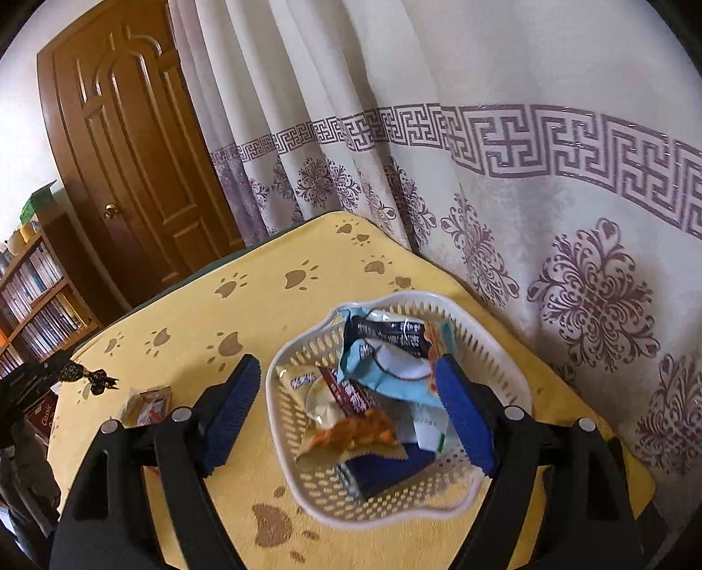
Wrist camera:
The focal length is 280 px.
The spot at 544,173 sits 0.142 meters from the camera.
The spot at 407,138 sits 0.282 meters from the camera.
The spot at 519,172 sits 0.145 meters from the camera.
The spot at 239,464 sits 0.210 meters from the camera.
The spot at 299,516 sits 0.167 meters from the camera.
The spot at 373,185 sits 0.361 meters from the camera.
